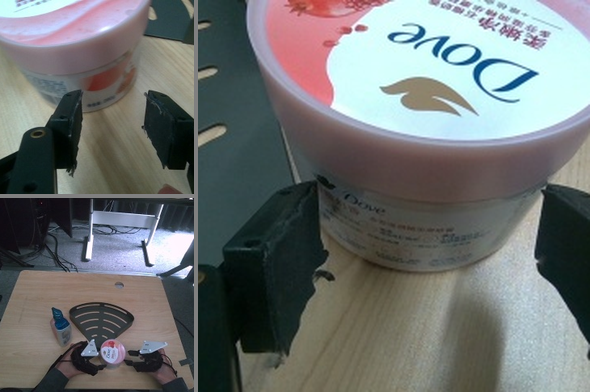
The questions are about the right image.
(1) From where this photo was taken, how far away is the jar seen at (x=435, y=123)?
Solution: The jar seen at (x=435, y=123) lies at roughly 68 mm from the camera.
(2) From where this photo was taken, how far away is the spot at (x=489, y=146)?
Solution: The spot at (x=489, y=146) lies at roughly 65 mm from the camera.
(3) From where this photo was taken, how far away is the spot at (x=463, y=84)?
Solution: The spot at (x=463, y=84) lies at roughly 73 mm from the camera.
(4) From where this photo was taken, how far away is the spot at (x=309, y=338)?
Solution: The spot at (x=309, y=338) lies at roughly 112 mm from the camera.
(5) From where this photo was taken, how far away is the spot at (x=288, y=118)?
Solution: The spot at (x=288, y=118) lies at roughly 78 mm from the camera.
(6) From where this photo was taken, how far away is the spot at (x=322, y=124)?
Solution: The spot at (x=322, y=124) lies at roughly 69 mm from the camera.
